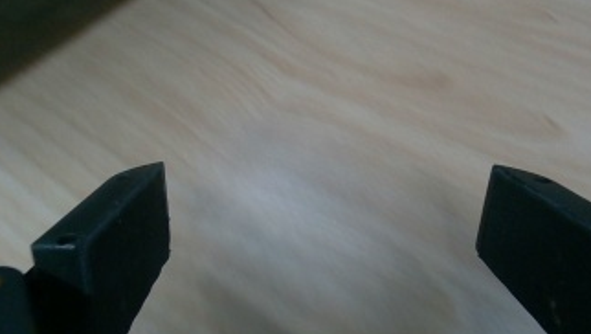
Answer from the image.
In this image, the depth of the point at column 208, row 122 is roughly 5.8 inches.
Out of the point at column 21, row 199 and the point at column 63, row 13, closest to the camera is the point at column 21, row 199.
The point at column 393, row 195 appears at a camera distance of 5.1 inches.
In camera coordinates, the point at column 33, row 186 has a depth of 5.2 inches.
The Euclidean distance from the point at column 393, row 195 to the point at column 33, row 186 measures 4.7 inches.
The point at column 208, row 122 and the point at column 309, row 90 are 1.6 inches apart.
